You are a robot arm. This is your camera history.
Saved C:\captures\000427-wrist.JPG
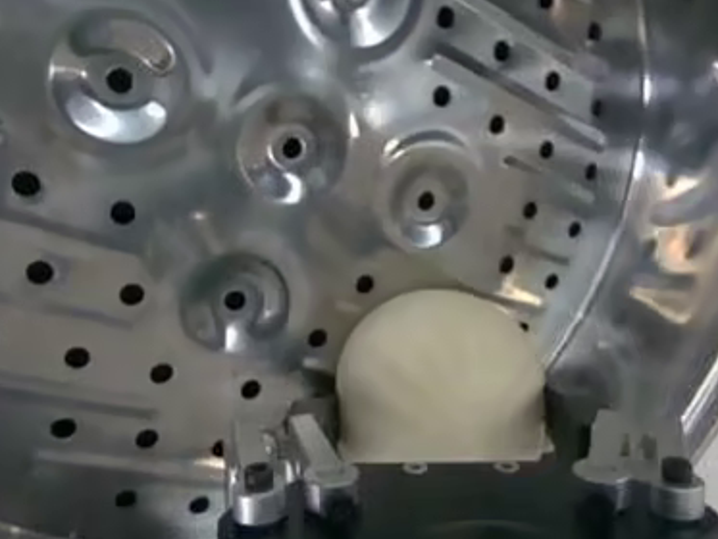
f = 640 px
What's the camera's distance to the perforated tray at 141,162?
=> Roughly 18.3 centimeters
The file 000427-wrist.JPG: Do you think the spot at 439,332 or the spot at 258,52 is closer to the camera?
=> The spot at 258,52
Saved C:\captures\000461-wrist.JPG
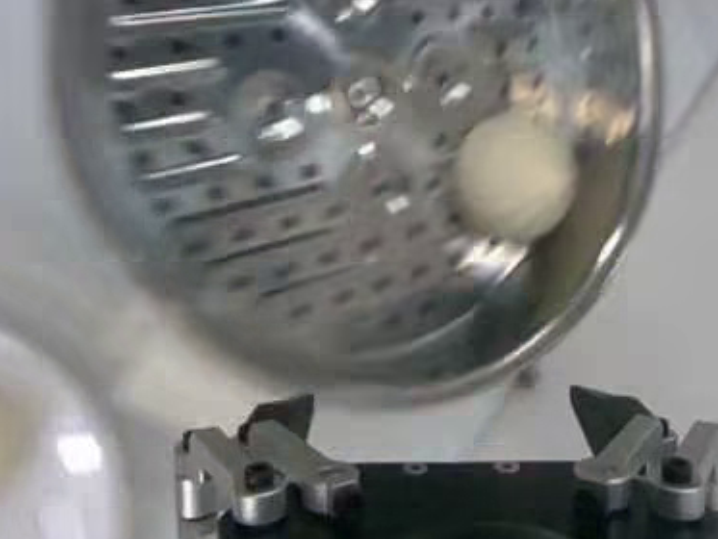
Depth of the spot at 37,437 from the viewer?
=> Roughly 41.8 centimeters
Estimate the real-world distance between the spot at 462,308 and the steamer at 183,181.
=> Roughly 17.0 centimeters
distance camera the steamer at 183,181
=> Roughly 30.7 centimeters
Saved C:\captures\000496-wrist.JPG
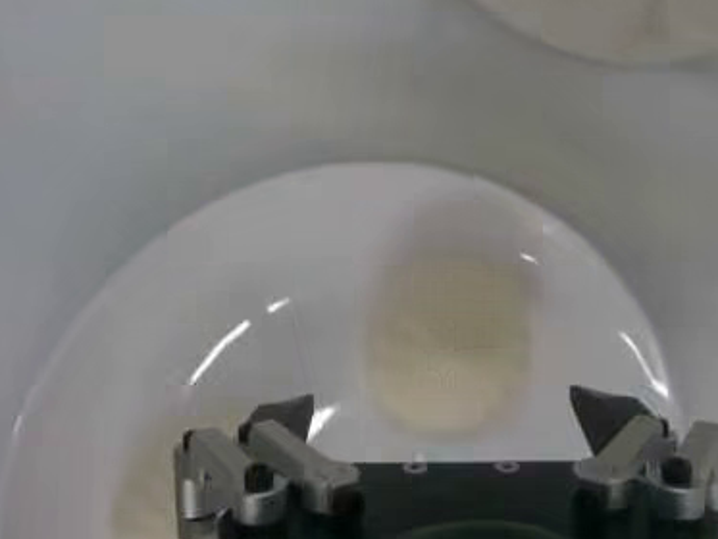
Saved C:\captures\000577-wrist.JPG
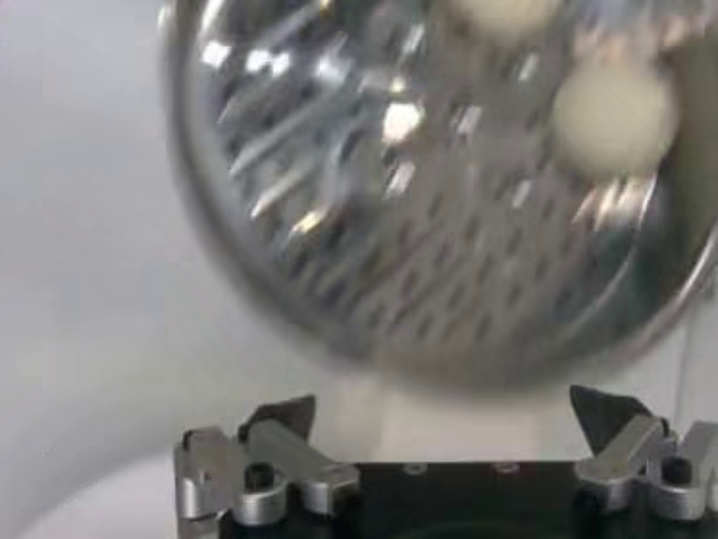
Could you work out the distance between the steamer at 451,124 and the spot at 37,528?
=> Roughly 34.4 centimeters
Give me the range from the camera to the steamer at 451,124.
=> Roughly 35.3 centimeters
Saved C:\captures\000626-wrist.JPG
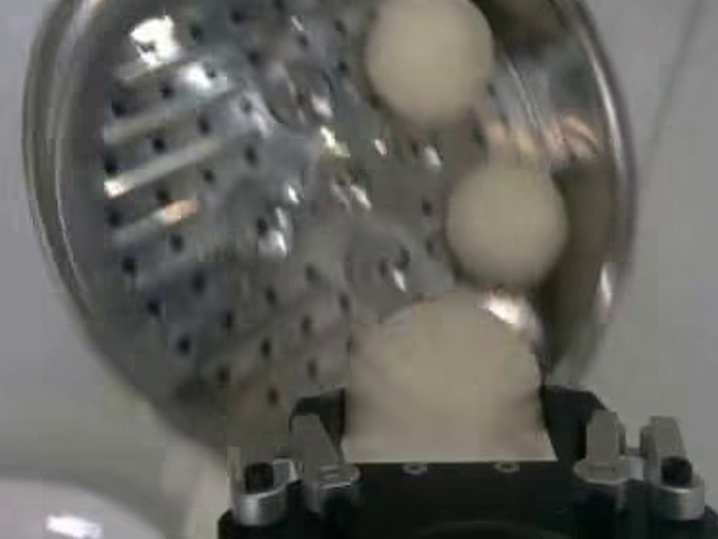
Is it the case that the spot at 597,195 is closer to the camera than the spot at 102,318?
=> No
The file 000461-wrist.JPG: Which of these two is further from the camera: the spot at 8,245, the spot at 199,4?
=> The spot at 8,245
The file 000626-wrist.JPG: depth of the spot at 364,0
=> Roughly 36.4 centimeters
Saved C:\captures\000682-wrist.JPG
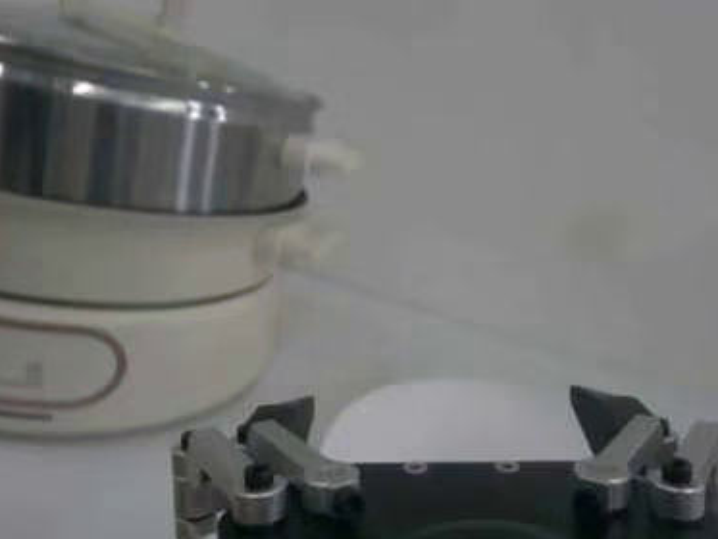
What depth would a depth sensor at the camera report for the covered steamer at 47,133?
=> Roughly 33.4 centimeters
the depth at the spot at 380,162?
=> Roughly 74.6 centimeters
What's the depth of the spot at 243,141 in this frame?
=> Roughly 38.6 centimeters
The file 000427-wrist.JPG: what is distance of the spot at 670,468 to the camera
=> Roughly 15.1 centimeters
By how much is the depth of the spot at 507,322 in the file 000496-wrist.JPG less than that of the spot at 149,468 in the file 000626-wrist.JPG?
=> 14.5 centimeters
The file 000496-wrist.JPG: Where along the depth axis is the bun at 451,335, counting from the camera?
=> Roughly 30.5 centimeters
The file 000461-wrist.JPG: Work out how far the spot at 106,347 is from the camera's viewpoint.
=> Roughly 44.1 centimeters
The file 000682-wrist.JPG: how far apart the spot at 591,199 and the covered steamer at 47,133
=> Roughly 54.2 centimeters
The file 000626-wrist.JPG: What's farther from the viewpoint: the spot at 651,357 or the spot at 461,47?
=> The spot at 651,357
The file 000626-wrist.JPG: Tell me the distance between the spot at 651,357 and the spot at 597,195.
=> Roughly 29.4 centimeters
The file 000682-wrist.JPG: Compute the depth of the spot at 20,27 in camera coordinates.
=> Roughly 34.8 centimeters
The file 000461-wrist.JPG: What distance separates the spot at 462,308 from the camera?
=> Roughly 37.1 centimeters
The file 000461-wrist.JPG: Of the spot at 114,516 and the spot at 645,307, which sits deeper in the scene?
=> The spot at 645,307
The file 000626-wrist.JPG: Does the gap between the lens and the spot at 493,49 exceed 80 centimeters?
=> No
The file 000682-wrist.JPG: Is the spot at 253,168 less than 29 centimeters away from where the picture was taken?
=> No
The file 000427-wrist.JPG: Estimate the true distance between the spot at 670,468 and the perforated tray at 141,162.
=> Roughly 16.2 centimeters
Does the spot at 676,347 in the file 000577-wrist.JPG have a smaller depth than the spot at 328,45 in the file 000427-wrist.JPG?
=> No
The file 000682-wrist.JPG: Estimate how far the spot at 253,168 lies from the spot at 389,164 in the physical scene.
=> Roughly 36.5 centimeters
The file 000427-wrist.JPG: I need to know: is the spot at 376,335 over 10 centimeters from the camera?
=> Yes
